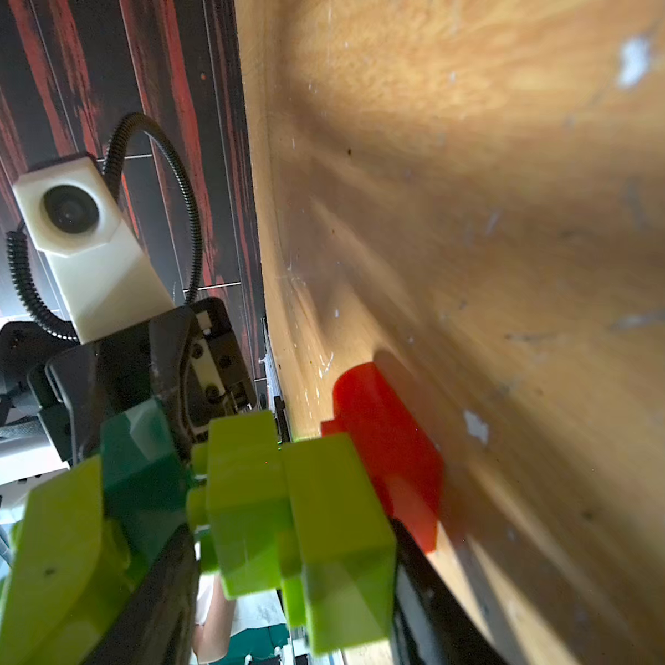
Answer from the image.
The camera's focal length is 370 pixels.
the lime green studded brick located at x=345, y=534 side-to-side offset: 13 mm right
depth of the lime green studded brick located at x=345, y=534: 75 mm
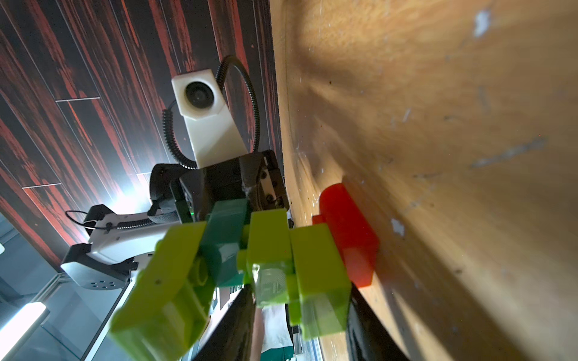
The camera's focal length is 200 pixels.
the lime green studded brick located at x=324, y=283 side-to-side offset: 11 mm right
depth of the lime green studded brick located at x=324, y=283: 74 mm
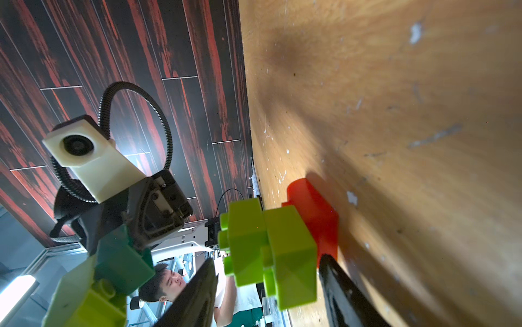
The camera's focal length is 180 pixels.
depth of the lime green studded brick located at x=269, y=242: 83 mm
